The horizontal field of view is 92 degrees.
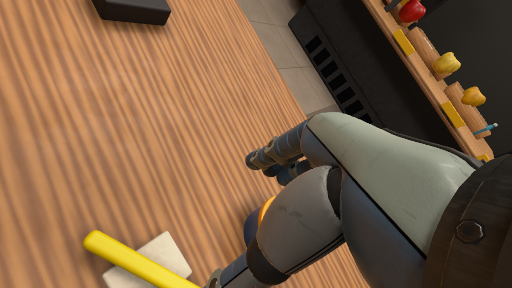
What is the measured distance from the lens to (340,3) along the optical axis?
8.774 ft

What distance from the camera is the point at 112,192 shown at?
339 mm

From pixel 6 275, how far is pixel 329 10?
3175 mm

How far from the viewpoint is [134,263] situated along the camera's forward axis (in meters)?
0.293

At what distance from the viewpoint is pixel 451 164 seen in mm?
56

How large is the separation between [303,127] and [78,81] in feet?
1.299

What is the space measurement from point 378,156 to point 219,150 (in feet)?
1.418

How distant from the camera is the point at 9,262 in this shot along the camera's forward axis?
25.4 centimetres

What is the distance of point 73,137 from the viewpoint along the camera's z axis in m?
0.339

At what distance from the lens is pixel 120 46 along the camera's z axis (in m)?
0.450

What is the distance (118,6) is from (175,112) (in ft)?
0.683

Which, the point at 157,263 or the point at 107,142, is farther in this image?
the point at 107,142

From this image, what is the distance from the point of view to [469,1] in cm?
437.6

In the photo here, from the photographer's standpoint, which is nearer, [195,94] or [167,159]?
[167,159]

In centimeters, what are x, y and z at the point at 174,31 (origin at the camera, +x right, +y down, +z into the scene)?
(-18.2, -25.1, 55.5)

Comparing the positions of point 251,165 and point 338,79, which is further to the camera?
point 338,79

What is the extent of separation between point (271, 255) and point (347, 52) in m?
3.048

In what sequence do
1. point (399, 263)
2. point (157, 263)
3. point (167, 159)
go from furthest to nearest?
point (167, 159), point (157, 263), point (399, 263)

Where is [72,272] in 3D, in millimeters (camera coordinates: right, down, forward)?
(-206, 145, 279)

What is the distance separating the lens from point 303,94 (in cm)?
260.5

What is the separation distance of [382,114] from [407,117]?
0.238 metres

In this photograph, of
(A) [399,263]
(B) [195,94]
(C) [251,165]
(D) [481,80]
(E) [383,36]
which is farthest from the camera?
(D) [481,80]

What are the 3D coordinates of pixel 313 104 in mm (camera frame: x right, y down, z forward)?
(612, -421, 2645)
